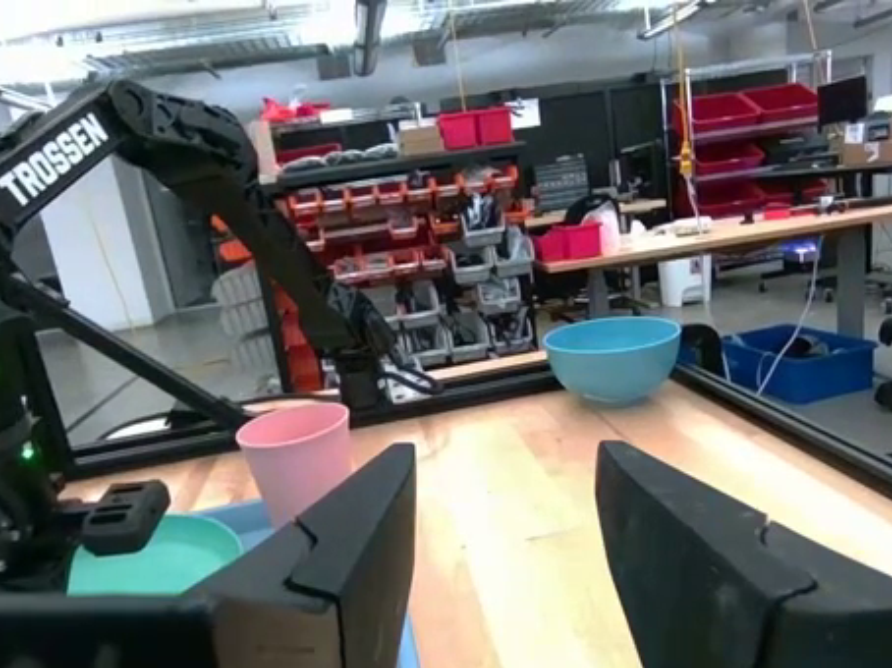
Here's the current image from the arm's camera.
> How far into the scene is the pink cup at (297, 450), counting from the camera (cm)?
45.1 centimeters
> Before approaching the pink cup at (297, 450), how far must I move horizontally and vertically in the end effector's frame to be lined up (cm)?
left: 11.5 centimeters; down: 16.5 centimeters
